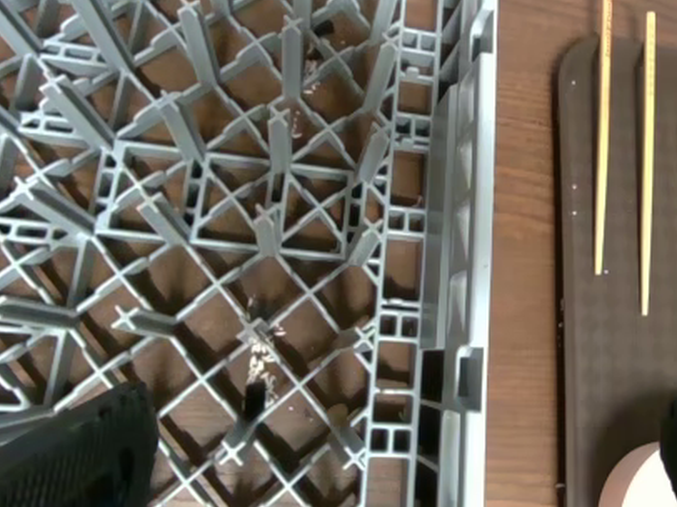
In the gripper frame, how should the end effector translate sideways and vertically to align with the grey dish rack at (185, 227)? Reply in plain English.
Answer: Move 12.8cm to the left and 6.7cm down.
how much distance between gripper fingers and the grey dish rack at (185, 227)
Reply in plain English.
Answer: 25.1cm from the fingertips.
